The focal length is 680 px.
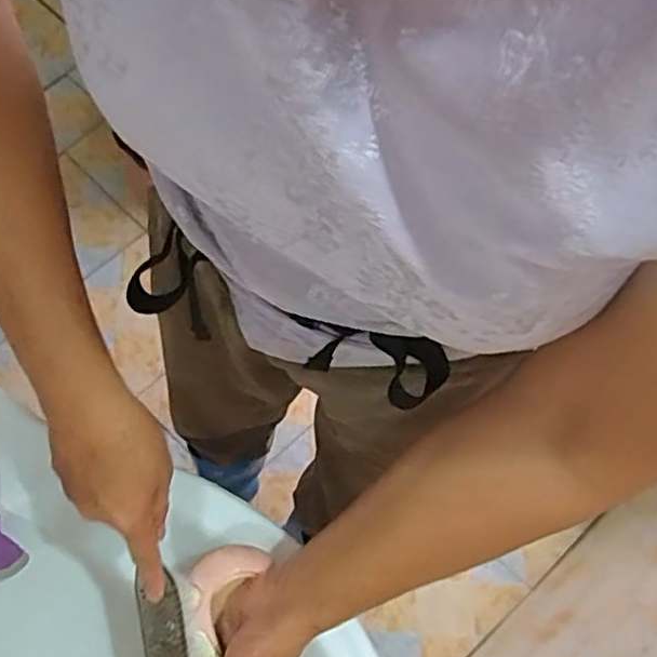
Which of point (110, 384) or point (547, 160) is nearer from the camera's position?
point (547, 160)

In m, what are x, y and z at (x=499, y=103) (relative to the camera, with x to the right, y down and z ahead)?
(0.041, -0.053, 0.208)

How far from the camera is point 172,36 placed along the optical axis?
0.247 metres

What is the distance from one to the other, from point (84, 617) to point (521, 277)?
50.2cm

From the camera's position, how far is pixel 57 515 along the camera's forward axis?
1.756 ft

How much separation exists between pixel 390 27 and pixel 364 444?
475mm

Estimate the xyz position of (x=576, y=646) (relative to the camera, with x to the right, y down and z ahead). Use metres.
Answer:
(0.327, 0.428, 0.889)

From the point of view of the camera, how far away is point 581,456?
34.4 cm

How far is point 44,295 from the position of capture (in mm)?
368

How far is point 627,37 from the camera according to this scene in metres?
0.187

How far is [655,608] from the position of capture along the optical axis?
0.819m

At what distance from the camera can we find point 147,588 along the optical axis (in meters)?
0.450

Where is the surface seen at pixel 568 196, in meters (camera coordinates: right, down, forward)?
(0.061, -0.030, 0.211)

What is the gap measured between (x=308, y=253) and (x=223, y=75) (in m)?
0.077

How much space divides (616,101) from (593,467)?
0.201 metres

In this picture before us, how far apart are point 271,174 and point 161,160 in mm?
56

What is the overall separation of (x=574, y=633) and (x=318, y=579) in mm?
672

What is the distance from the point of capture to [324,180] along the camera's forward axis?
26.5cm

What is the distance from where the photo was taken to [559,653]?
2.996 ft
